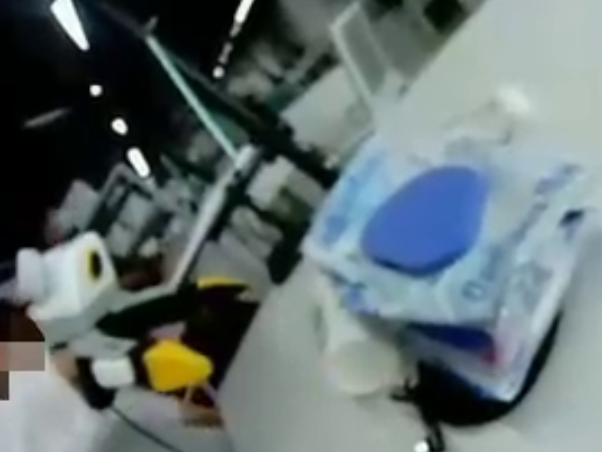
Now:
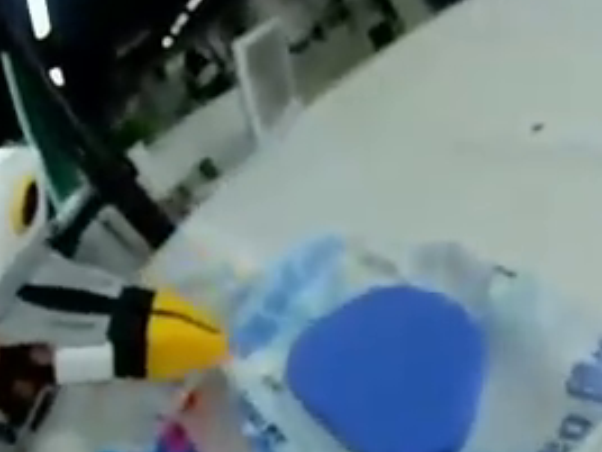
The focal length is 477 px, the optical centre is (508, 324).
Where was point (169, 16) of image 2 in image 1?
[216, 48]
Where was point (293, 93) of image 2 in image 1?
[385, 63]
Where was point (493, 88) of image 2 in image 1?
out of view
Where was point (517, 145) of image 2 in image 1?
out of view
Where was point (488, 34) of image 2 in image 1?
out of view
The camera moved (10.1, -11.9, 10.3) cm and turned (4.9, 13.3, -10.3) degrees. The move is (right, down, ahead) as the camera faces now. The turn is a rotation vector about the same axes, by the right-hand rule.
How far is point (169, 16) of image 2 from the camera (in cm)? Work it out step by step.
Same point in image 1: (216, 48)
Lens distortion: too large to triangulate
Depth by eye: about 315.3 cm
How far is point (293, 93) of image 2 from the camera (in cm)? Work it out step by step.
Same point in image 1: (385, 63)
Lens distortion: too large to triangulate
Depth by eye: about 136.9 cm
